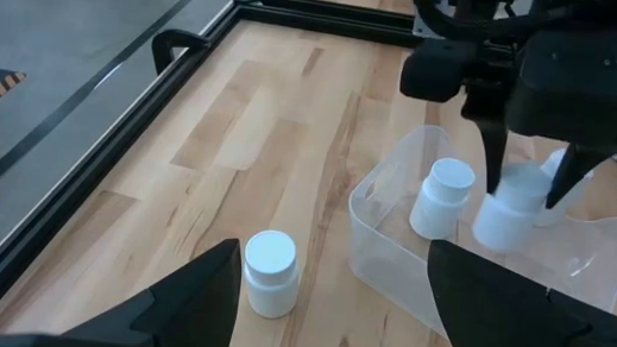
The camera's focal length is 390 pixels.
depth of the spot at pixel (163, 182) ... 0.414 m
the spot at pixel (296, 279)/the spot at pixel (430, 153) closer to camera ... The spot at pixel (296, 279)
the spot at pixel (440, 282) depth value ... 0.098 m
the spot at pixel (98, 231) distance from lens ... 0.366 m
